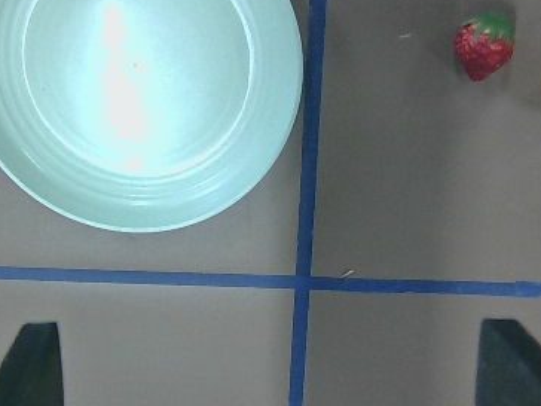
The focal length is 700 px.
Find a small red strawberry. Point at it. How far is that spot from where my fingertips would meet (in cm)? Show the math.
Where the fingertips would meet: at (268, 334), depth ≈ 15.9 cm
Small red strawberry: at (485, 37), depth ≈ 37.3 cm
Forward = object depth - fingertip depth = 37.3 - 15.9 = 21.4 cm
Right of the fingertips ≈ 13.2 cm
Down from the fingertips ≈ -10.7 cm
Distance = sqrt(forward^2 + right^2 + down^2) = sqrt(21.4^2 + 13.2^2 + (-10.7)^2) = 27.3 cm
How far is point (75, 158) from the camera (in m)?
0.430
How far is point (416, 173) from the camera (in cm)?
43.0
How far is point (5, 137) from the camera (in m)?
0.418
